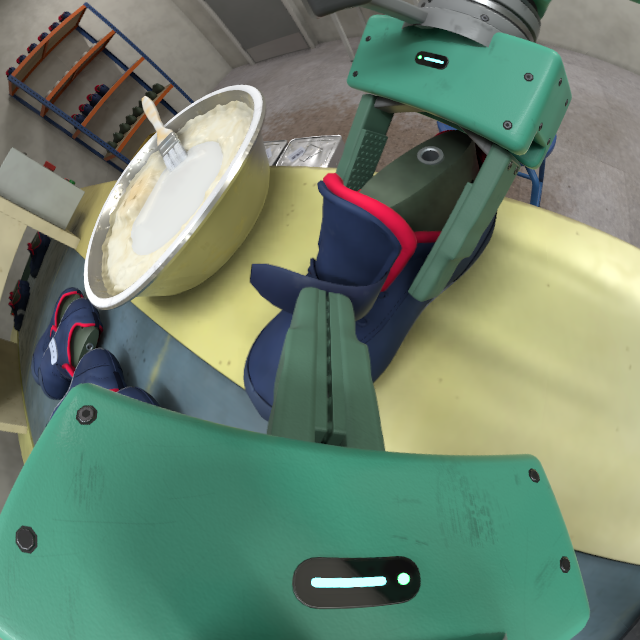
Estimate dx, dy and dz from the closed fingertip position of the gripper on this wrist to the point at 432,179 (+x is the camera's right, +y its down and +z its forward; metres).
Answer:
(0.060, -0.061, -0.009)

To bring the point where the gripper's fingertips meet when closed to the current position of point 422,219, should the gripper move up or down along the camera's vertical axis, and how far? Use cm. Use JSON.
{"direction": "up", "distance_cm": 4.3}

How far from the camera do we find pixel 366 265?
0.484ft

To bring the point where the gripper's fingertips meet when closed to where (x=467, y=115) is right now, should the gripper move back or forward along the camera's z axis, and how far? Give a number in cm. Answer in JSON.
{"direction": "back", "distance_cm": 5.5}

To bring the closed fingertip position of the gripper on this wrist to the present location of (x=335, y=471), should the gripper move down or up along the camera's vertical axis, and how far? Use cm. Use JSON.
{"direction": "down", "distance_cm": 3.9}

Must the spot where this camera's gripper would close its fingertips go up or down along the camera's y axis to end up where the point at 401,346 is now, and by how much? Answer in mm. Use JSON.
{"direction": "down", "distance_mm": 35}

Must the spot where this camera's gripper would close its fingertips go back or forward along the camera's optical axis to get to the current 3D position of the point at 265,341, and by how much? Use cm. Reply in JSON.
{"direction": "forward", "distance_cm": 7.0}

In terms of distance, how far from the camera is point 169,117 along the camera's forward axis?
2.338m

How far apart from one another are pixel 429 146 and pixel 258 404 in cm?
20.7

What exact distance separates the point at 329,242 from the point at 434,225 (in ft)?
0.215

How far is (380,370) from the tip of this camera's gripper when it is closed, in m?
0.091

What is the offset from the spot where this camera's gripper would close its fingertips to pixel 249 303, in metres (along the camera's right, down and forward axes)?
(-0.074, -0.003, 0.154)

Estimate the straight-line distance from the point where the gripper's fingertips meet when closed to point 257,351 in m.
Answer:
0.094

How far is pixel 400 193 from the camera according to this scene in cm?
13.9

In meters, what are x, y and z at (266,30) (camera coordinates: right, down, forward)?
(-0.520, -2.815, 1.821)

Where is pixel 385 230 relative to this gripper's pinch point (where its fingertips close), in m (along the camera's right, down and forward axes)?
(0.029, -0.026, -0.021)

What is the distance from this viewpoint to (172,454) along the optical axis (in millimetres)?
38

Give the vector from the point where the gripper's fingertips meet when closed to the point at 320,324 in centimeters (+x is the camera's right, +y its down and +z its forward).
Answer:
(0.0, 1.6, -4.4)

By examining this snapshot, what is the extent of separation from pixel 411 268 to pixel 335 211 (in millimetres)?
56

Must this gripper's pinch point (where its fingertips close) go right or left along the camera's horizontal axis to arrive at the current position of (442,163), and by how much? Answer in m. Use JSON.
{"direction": "right", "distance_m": 0.068}
